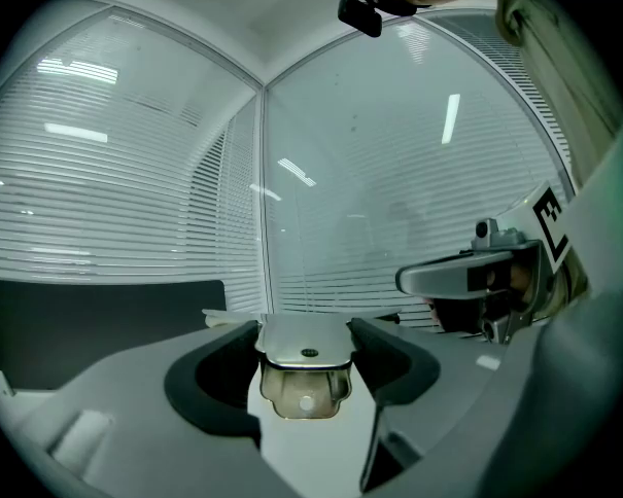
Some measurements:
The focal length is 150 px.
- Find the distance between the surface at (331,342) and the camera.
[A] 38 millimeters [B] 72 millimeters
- B
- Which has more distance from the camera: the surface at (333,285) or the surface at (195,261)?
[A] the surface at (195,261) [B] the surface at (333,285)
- B
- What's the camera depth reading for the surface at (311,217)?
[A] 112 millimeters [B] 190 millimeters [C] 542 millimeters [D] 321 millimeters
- C
